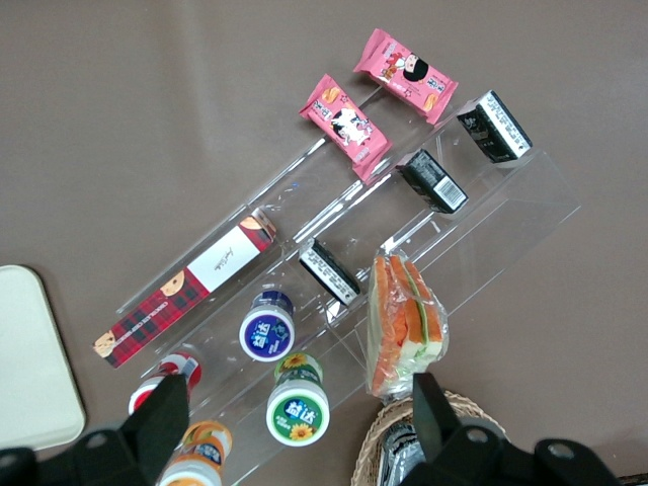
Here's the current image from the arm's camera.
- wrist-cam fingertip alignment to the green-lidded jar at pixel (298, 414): 1.7 centimetres to the left / 11.7 centimetres down.
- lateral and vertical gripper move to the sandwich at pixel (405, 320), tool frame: 7.2 centimetres to the right / 3.1 centimetres down.
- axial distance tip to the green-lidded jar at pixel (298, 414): 16.7 centimetres.
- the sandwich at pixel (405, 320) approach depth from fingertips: 16.3 centimetres.
